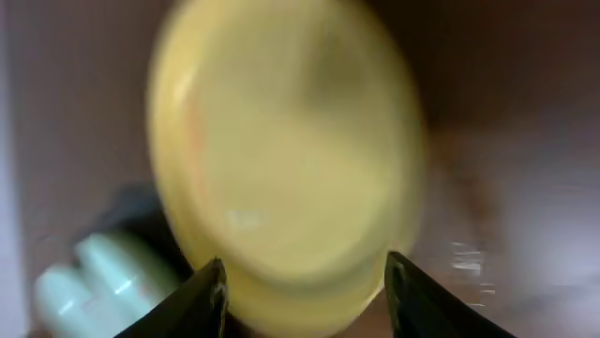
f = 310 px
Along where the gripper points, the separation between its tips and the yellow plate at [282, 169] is 3.9 inches.
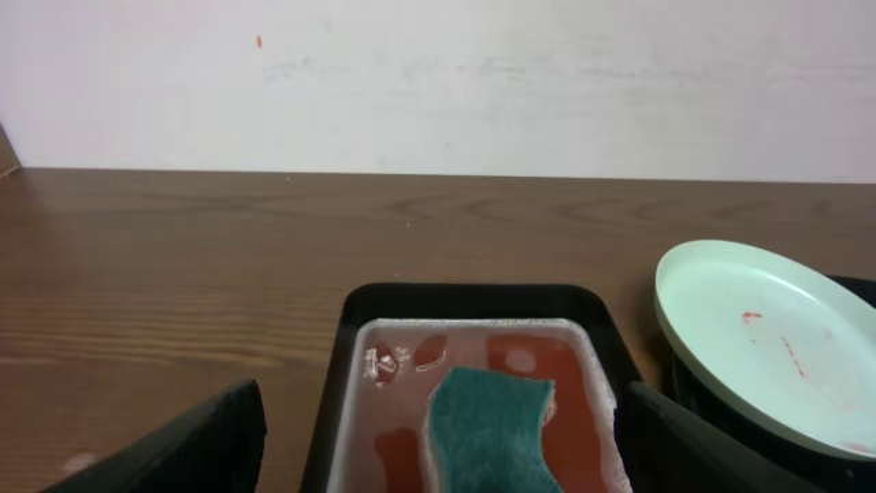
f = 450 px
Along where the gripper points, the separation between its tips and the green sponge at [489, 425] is 4.1 inches.
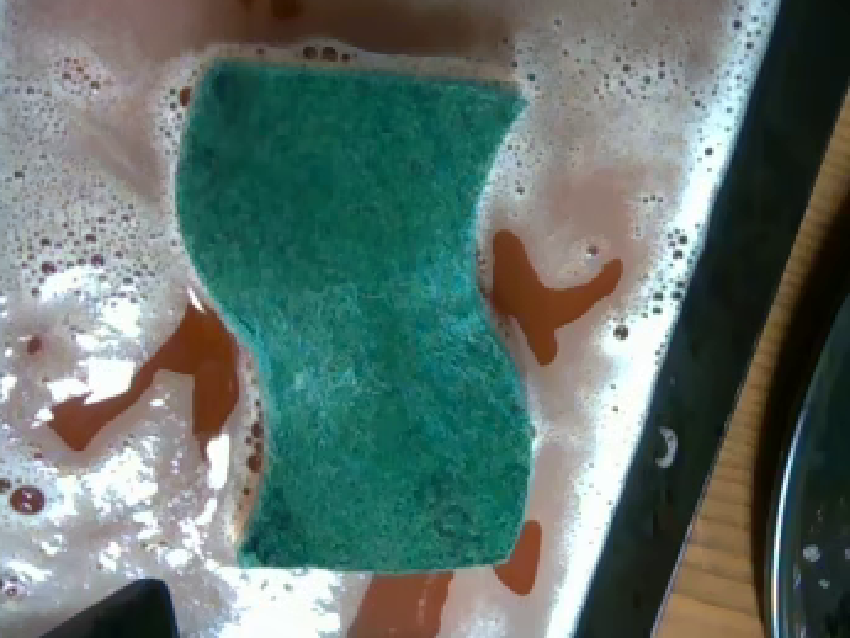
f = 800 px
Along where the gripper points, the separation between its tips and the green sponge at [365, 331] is 3.5 inches.
